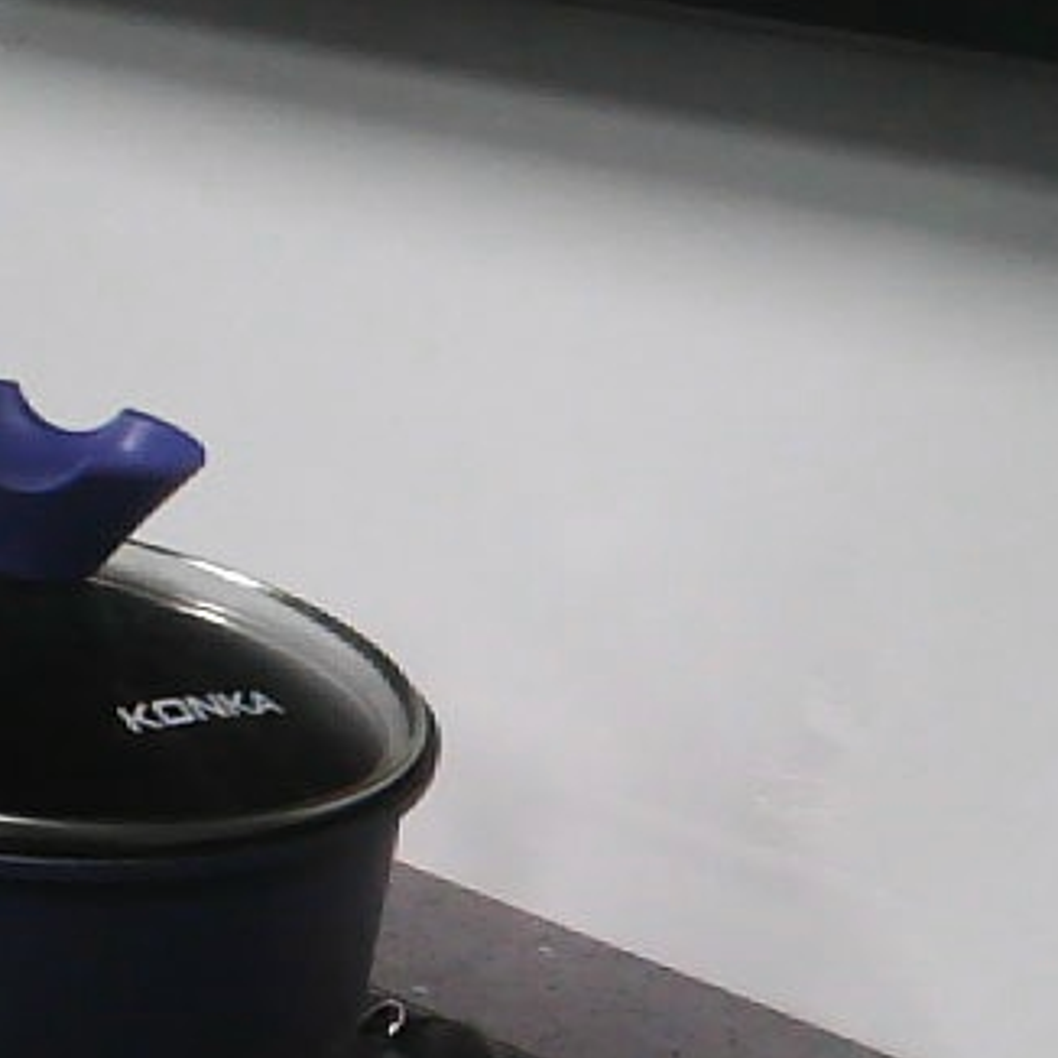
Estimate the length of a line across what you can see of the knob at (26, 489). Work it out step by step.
Physical span ~ 3.1 cm
Endpoints: (7, 575), (43, 420)
Apparent span = sqrt((43 - 7)**2 + (575 - 420)**2) = 159 px
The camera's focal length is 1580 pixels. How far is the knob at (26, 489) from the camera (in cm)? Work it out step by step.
Distance from the camera = focal length * physical span / apparent span = 1580 * 3.1 / 159 = 30.8 cm
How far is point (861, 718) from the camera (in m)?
0.53
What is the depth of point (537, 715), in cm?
58.2
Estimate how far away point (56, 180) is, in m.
0.61
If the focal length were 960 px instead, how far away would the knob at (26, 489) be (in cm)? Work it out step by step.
Distance from the camera = focal length * physical span / apparent span = 960 * 3.1 / 159 = 18.7 cm
